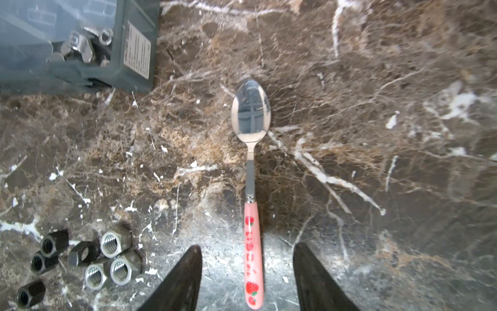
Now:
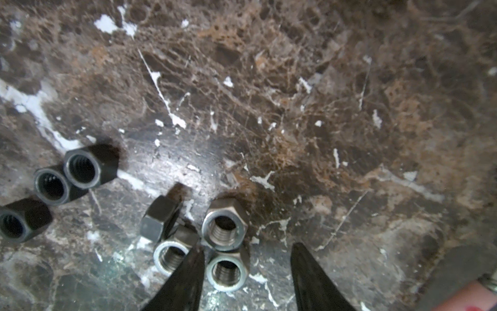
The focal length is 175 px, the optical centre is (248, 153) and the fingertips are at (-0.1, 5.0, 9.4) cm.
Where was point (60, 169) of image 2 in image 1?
[40, 251]
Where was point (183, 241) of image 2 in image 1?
[97, 262]
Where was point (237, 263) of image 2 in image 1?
[124, 262]
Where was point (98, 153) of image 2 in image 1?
[54, 234]
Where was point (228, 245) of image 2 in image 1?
[116, 252]
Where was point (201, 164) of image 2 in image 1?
[101, 216]
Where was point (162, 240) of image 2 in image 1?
[84, 265]
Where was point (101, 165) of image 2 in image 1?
[54, 239]
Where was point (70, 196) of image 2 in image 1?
[45, 265]
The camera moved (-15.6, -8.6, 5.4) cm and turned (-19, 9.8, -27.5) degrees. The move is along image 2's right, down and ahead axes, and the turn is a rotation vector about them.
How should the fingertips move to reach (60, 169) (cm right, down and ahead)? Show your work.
Match in image 1: (40, 251)
Lens distortion: small
Without the rotation = (40, 251) rotated by (19, -9.8, 27.5) degrees = (-55, 69)
Disparity in x = -55 - 60 = -115 px
Pixels from centre = -55 - 248 = -303 px
Depth = (focal length * move right - pixels from centre * move ahead) / disparity = (175 * (-15.6) - (-303) * 5.4) / (-115) = (-2730 - (-1636.2)) / (-115) = -1093.8 / (-115) = 9.5 cm
Right of the camera = (x - centre x) * depth / focal length = (60 - 248) * 9.5 / 175 = -10.2 cm
Down from the camera = (y - centre y) * depth / focal length = (169 - 153) * 9.5 / 175 = 0.9 cm
Offset = (right, down, depth) - fingertips = (-10.2, 0.9, 9.5) - (-0.1, 5.0, 9.4) = (-10.1, -4.1, 0.1) cm
Would the fingertips close on that exact spot? no
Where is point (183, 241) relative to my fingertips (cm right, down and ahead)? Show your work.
Match in image 1: (97, 262)
Lens distortion: small
Without the rotation = (97, 262) rotated by (19, -9.8, 27.5) degrees = (26, 115)
Disparity in x = 26 - 183 = -157 px
Pixels from centre = 26 - 248 = -222 px
Depth = (focal length * move right - pixels from centre * move ahead) / disparity = (175 * (-15.6) - (-222) * 5.4) / (-157) = (-2730 - (-1198.8)) / (-157) = -1531.2 / (-157) = 9.8 cm
Right of the camera ≈ -3.6 cm
Down from the camera ≈ 4.6 cm
Offset = (right, down, depth) - fingertips = (-3.6, 4.6, 9.8) - (-0.1, 5.0, 9.4) = (-3.5, -0.4, 0.4) cm
Would the fingertips close on that exact spot? maybe
